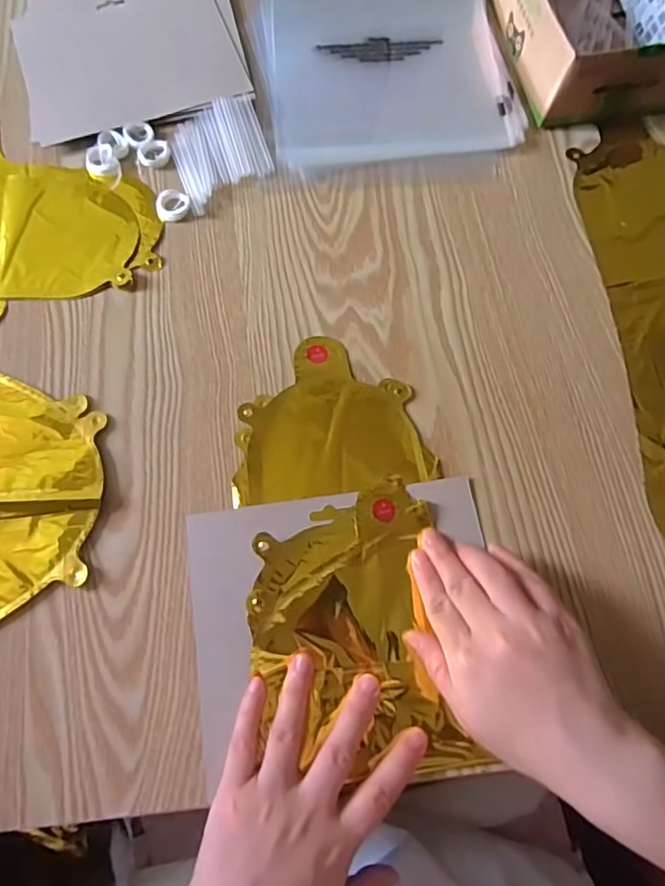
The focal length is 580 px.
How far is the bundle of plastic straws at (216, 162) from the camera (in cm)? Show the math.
Opposite edges: (176, 170), (263, 130)
Real span: about 8.1 cm
Span in the image = sqrt((263 - 176)^2 + (170 - 130)^2) = 96 px
Depth = focal length * real span / span in the image = 580 * 8.1 / 96 = 48.9 cm
